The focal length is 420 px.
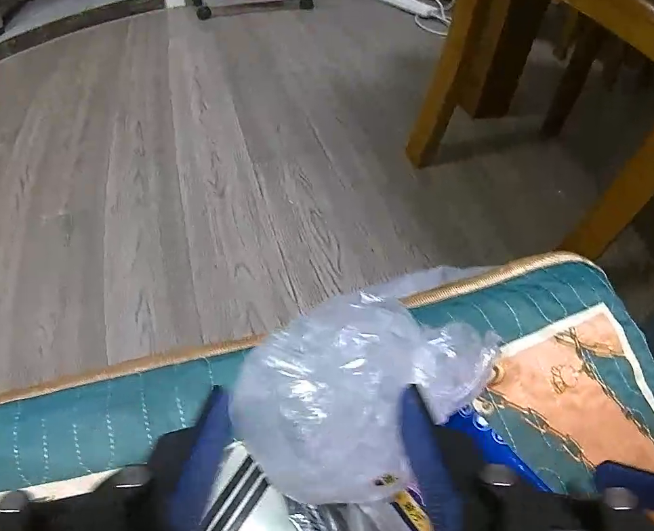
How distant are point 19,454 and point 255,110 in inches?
27.48

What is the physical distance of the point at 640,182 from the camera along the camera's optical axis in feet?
1.058

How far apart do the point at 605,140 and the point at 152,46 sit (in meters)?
1.165

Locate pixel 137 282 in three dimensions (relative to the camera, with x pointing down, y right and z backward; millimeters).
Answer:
(19, -245, -499)

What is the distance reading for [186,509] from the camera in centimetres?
7.5

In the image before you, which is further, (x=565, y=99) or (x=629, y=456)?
(x=565, y=99)

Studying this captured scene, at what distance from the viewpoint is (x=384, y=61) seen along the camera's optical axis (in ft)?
2.961

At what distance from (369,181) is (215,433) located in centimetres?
57.2

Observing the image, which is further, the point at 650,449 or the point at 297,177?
the point at 297,177

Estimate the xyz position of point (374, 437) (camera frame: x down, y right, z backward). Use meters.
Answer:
(0.051, 0.014, -0.116)

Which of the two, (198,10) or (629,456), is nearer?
(629,456)

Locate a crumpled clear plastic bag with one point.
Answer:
(328, 395)

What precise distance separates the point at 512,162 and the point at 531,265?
20.66 inches

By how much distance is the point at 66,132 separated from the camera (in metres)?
0.686

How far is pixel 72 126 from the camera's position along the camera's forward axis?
69.9 cm

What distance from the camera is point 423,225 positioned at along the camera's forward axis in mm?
594

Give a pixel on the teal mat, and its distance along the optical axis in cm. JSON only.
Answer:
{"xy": [50, 436], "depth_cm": 16.1}

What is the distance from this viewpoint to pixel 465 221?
60.9 cm

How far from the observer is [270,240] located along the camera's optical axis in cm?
55.5
